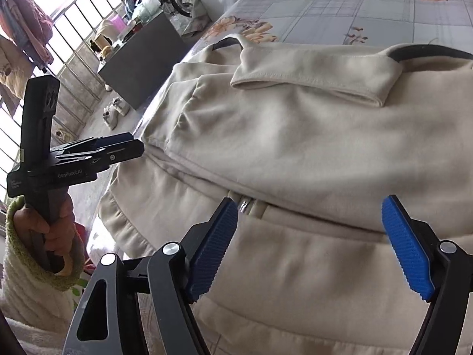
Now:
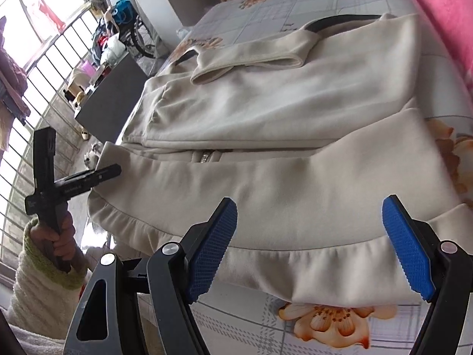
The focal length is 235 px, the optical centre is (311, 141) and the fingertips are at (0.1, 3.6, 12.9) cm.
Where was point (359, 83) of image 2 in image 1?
[446, 160]
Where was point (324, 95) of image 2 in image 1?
[406, 173]
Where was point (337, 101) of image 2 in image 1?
[421, 185]
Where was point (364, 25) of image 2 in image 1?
[456, 67]
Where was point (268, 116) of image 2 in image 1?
[334, 183]
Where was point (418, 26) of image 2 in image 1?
out of view
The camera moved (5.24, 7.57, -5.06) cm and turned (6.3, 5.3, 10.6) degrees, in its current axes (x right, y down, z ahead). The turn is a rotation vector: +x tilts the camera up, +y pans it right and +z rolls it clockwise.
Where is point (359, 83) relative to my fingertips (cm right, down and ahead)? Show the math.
Same point in image 1: (446, 160)
Lens distortion: large, but it mostly cancels out here
Without the rotation = (446, 160) rotated by (-6.3, -5.3, -10.6) degrees = (423, 162)
Parallax in y = 162 - 83 = 79 px
Pixels from centre = 162 - 141 = 21 px
Depth = (focal length · move down - pixels from centre · move ahead) / parallax = (235 · 7.57 - 21 · (-5.06)) / 79 = (1778.95 - (-106.26)) / 79 = 1885.21 / 79 = 23.9 cm
Right of the camera ≈ 5.1 cm
Down from the camera ≈ -6.1 cm
Offset = (right, down, depth) - fingertips = (5.1, -6.1, 23.9) - (0.1, 3.6, 12.9) = (5.0, -9.7, 11.0) cm
Would closing now pinch that exact spot? no
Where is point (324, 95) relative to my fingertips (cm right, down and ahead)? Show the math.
Same point in image 1: (406, 173)
Lens distortion: small
Without the rotation = (406, 173) rotated by (-6.3, -5.3, -10.6) degrees = (389, 182)
Parallax in y = 182 - 95 = 87 px
Pixels from centre = 182 - 141 = 41 px
Depth = (focal length · move down - pixels from centre · move ahead) / parallax = (235 · 7.57 - 41 · (-5.06)) / 87 = (1778.95 - (-207.46)) / 87 = 1986.41 / 87 = 22.8 cm
Right of the camera = (x - centre x) · depth / focal length = (324 - 311) · 22.8 / 235 = 1.3 cm
Down from the camera = (y - centre y) · depth / focal length = (95 - 141) · 22.8 / 235 = -4.5 cm
Offset = (right, down, depth) - fingertips = (1.3, -4.5, 22.8) - (0.1, 3.6, 12.9) = (1.2, -8.1, 9.9) cm
Would closing now pinch that exact spot? no
